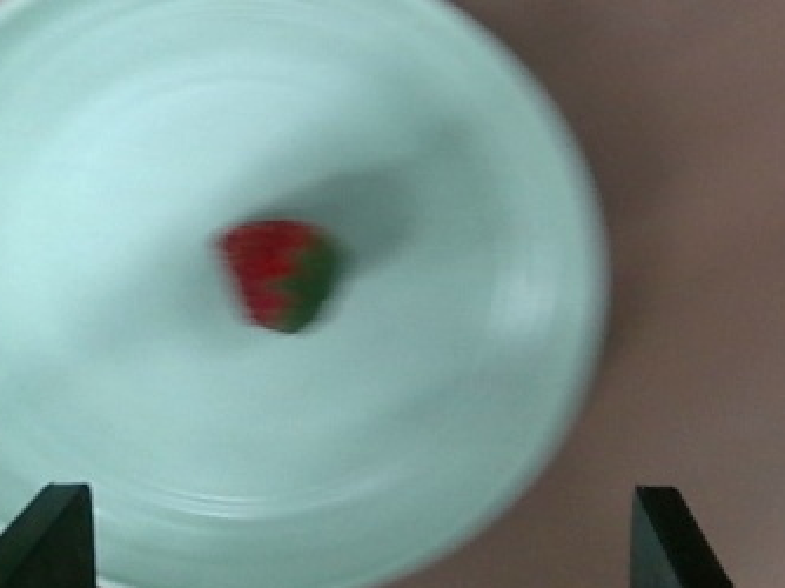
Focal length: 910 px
Question: Compute the left/right, up/down and forward/back components of the move to the strawberry, in the hand frame. Give it in cm.
Answer: Left 2.8 cm / up 2.8 cm / forward 8.4 cm

Question: Before grasping the pale mint-green plate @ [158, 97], what lateral and vertical alignment move is needed in cm?
Answer: Left 6.2 cm / up 7.2 cm

Question: How much further along its pointing direction must the tool tip go to reach the level of the pale mint-green plate in cm?
Answer: Approx. 9.1 cm

